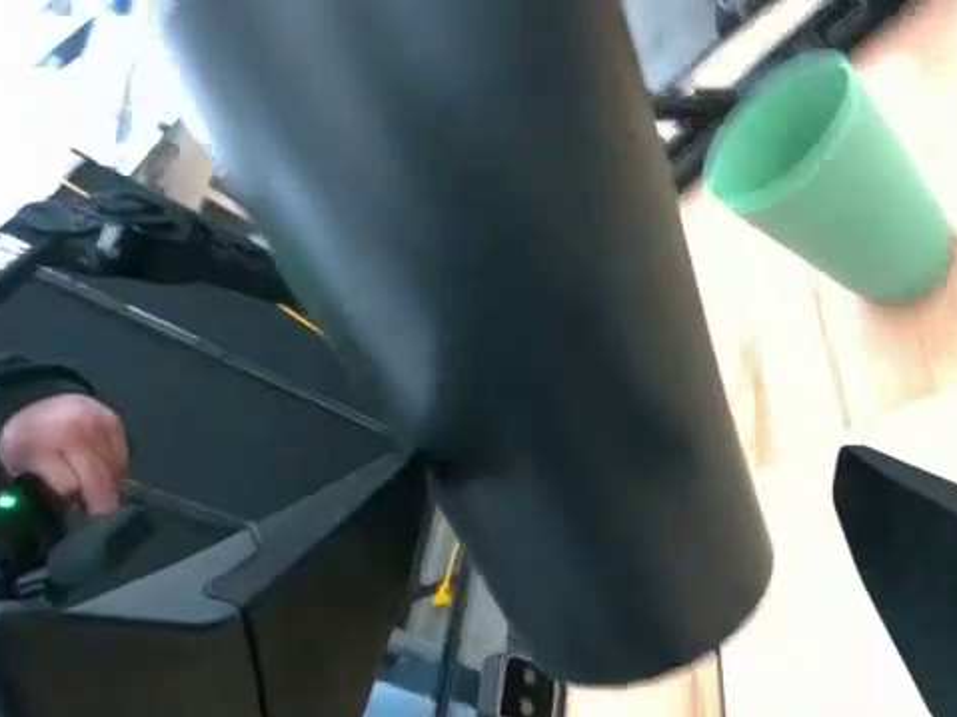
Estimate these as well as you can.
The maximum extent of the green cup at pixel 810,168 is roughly 14 cm.
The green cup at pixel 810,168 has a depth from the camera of 28 cm.
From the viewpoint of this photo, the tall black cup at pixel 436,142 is 8 cm away.
